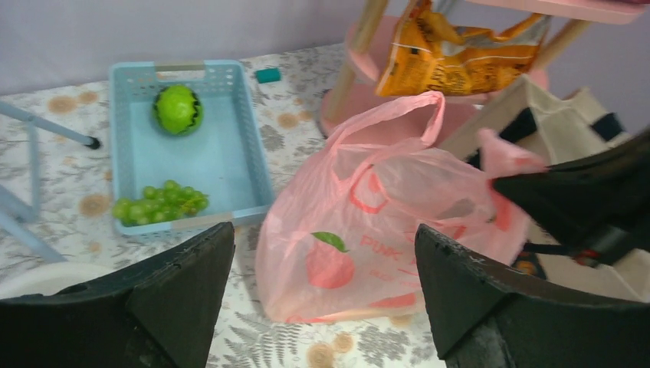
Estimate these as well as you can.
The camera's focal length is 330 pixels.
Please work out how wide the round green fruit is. around 3 inches
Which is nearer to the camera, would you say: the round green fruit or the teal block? the round green fruit
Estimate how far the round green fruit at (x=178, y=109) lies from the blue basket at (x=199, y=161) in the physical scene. around 4 inches
